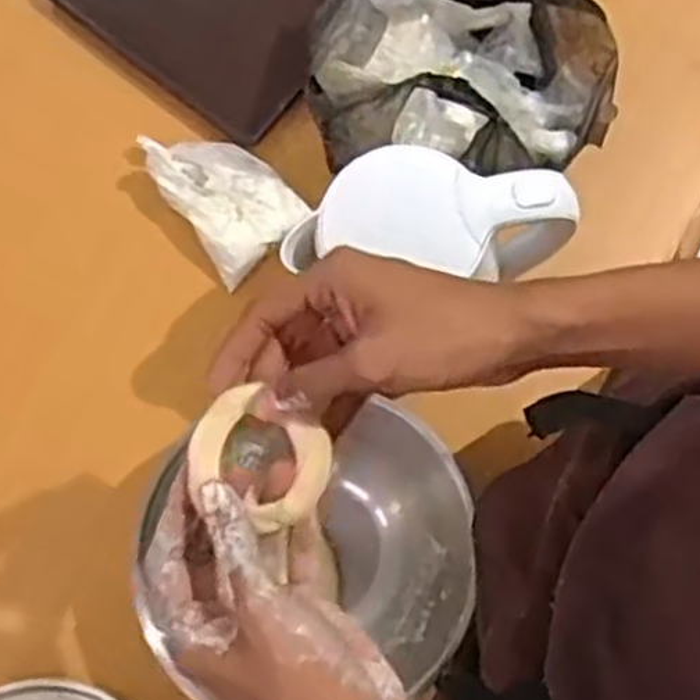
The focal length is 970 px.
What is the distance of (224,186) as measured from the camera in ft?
2.595

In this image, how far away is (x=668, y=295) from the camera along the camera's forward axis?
423 mm

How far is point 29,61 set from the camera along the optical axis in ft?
2.725

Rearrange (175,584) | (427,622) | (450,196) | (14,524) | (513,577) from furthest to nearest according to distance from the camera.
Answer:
(14,524)
(427,622)
(450,196)
(513,577)
(175,584)

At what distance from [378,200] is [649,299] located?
0.715 ft

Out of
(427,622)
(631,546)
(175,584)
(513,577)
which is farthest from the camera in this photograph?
(427,622)

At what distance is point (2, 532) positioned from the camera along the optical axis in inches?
31.23

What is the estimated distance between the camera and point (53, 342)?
0.831 meters

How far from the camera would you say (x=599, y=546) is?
1.394 feet

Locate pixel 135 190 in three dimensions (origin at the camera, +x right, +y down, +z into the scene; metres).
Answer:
(-0.182, -0.135, 0.830)

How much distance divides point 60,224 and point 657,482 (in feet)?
1.951

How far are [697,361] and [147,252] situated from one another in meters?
0.519

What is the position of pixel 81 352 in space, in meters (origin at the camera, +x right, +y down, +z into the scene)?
(-0.225, 0.001, 0.827)

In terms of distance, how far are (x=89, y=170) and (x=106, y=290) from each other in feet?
0.343

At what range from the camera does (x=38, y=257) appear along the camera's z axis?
2.757 feet

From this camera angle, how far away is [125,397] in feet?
2.645

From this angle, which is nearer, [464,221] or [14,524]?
[464,221]

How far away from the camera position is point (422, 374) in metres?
0.431

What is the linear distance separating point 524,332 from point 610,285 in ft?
0.145

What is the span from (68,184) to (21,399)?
0.611ft

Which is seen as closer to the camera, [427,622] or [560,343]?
[560,343]

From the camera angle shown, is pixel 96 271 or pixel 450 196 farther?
pixel 96 271

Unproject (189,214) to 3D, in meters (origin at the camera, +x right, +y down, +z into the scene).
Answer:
(-0.129, -0.110, 0.789)
